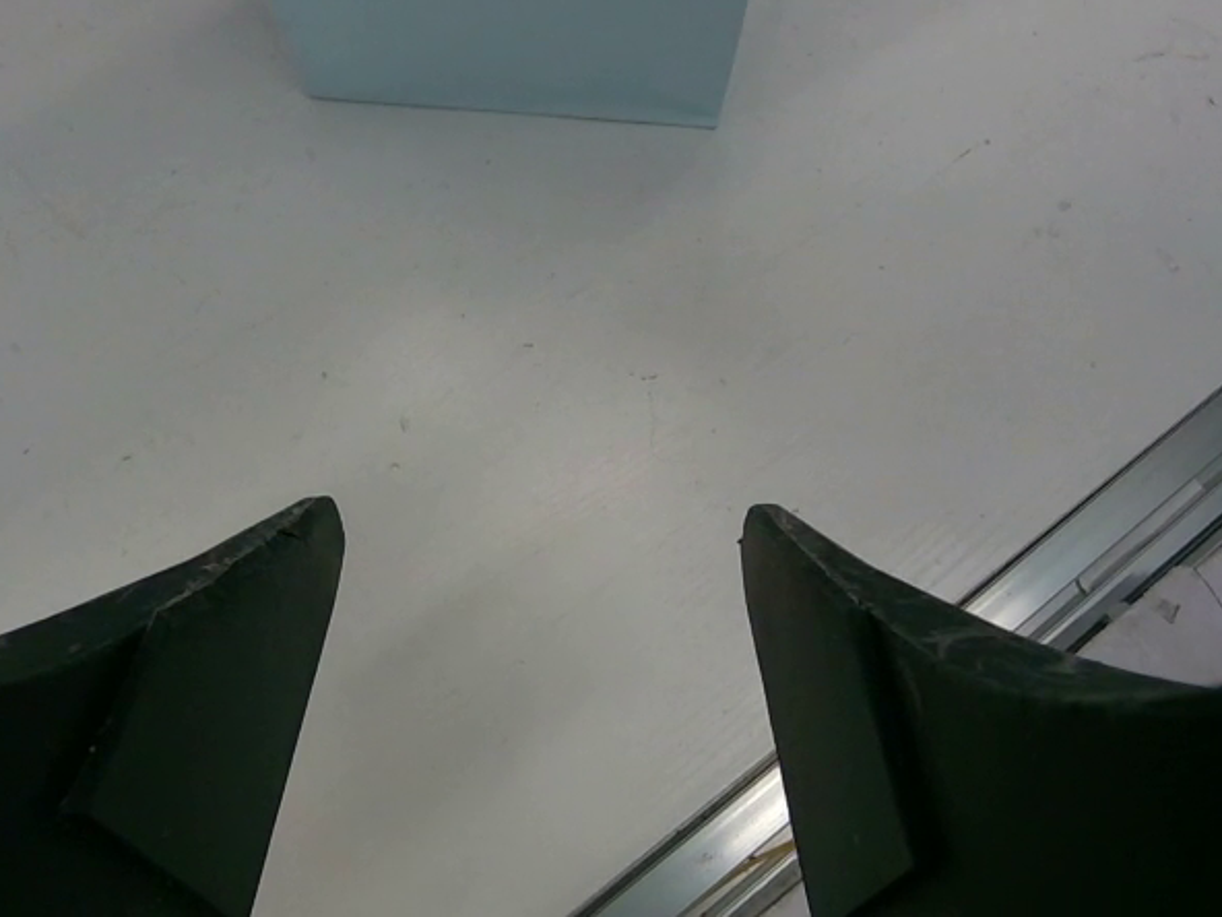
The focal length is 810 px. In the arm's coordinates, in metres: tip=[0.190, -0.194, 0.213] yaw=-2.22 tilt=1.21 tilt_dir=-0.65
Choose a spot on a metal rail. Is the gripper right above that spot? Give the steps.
Metal rail: pixel (1080, 585)
Going straight down, the gripper lands at: (552, 621)
Error right in the picture ≈ 0.222 m
Error up in the picture ≈ 0.015 m
Picture right, in the arm's axes = (cos(yaw), sin(yaw)) = (cos(-2.22), sin(-2.22)) = (-0.605, -0.797)
Picture up, in the arm's axes = (-sin(yaw), cos(yaw)) = (0.797, -0.605)
Move = error right · picture right + error up · picture up = 0.222 · (-0.605, -0.797) + 0.015 · (0.797, -0.605) = (-0.122, -0.186) m
Target = tip + move = (0.190, -0.194) + (-0.122, -0.186) = (0.068, -0.380) m
Distance to move = √((-0.122)² + (-0.186)²) = 0.222 m
Lined up (within 0.02 m)? 0.222 ≥ 0.02, so no
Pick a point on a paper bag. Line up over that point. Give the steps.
Paper bag: pixel (508, 19)
Going straight down, the gripper lands at: (552, 621)
Error right in the picture ≈ -0.021 m
Error up in the picture ≈ 0.245 m
Picture right, in the arm's axes = (cos(yaw), sin(yaw)) = (cos(-2.22), sin(-2.22)) = (-0.605, -0.797)
Picture up, in the arm's axes = (-sin(yaw), cos(yaw)) = (0.797, -0.605)
Move = error right · picture right + error up · picture up = -0.021 · (-0.605, -0.797) + 0.245 · (0.797, -0.605) = (0.208, -0.131) m
Target = tip + move = (0.190, -0.194) + (0.208, -0.131) = (0.398, -0.325) m
Distance to move = √(0.208² + (-0.131)²) = 0.246 m
Lined up before moving (within 0.02 m)? 0.246 ≥ 0.02, so no
